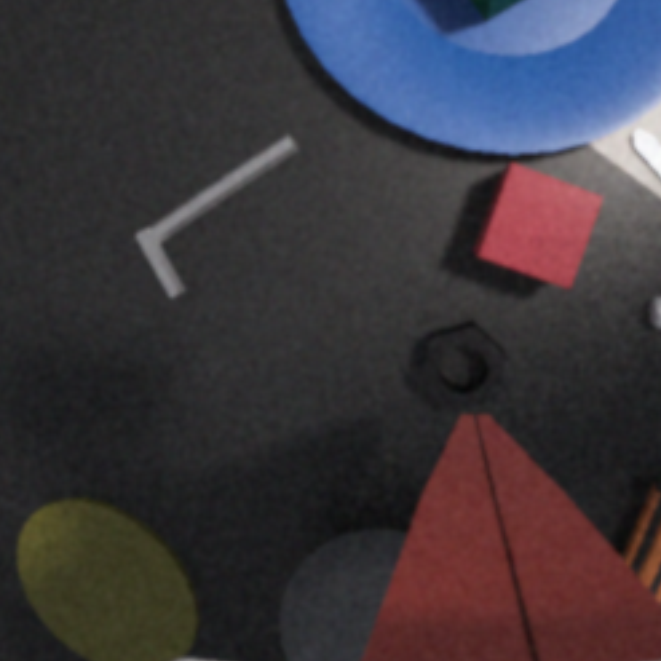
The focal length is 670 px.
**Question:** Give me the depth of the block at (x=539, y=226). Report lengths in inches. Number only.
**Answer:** 7.2

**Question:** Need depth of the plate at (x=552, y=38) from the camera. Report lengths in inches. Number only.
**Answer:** 7.7

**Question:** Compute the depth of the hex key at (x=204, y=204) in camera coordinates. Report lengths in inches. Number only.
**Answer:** 8.8

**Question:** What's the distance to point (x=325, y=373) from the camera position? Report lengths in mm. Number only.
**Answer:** 233

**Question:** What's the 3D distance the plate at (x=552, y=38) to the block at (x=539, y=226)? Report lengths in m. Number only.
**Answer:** 0.068

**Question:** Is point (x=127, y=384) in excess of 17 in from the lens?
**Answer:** nope

